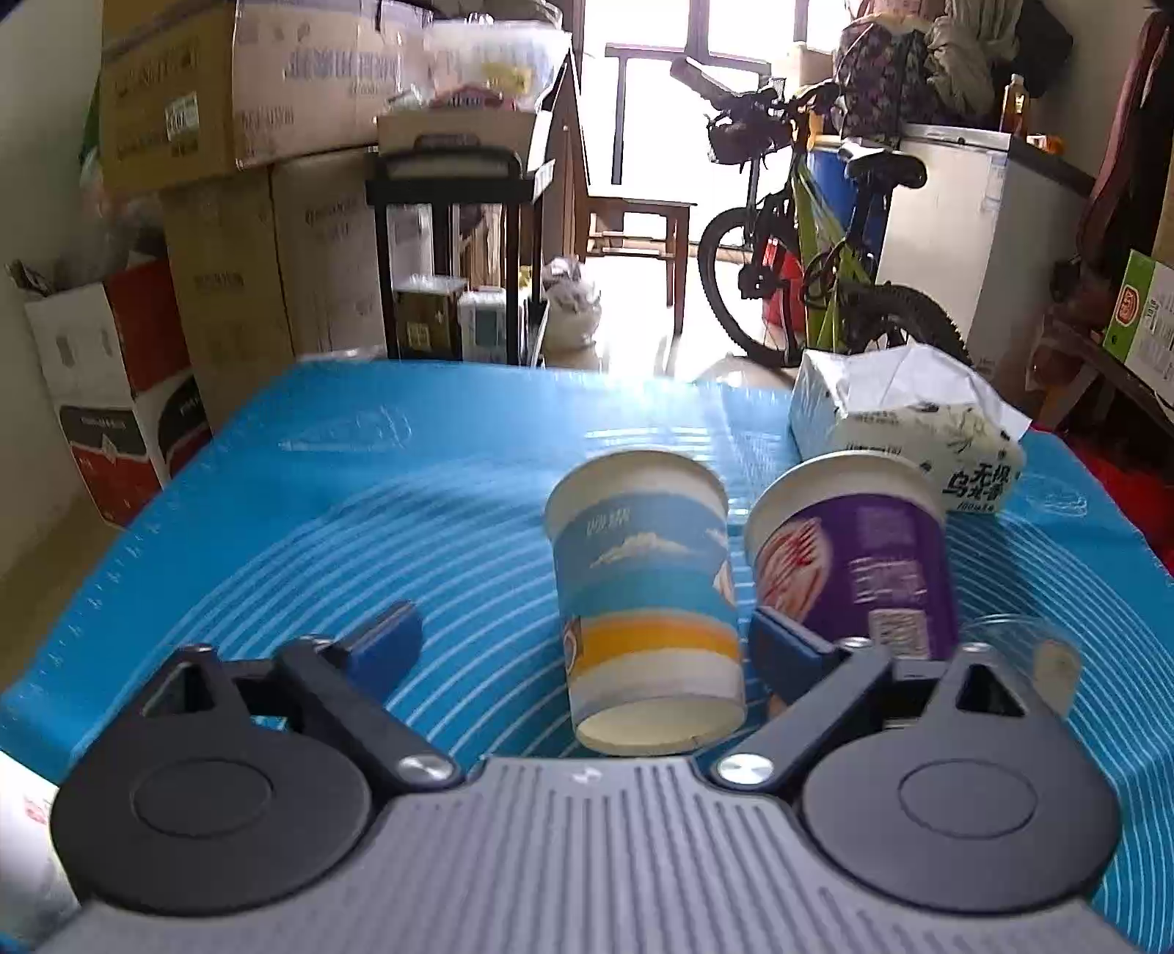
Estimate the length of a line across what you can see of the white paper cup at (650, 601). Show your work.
True size ≈ 5.3 cm
Edges: (560, 610), (733, 594)
Apparent size = √((733 − 560)² + (610 − 594)²) = 174 px
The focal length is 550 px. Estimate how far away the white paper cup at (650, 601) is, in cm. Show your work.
Depth = focal length × true size ÷ apparent size = 550 × 5.3 ÷ 174 = 16.8 cm
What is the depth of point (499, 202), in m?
0.570
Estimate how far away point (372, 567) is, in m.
0.228
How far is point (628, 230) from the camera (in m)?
2.259
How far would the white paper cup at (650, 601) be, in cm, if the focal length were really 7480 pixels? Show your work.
Depth = focal length × true size ÷ apparent size = 7480 × 5.3 ÷ 174 = 227.8 cm
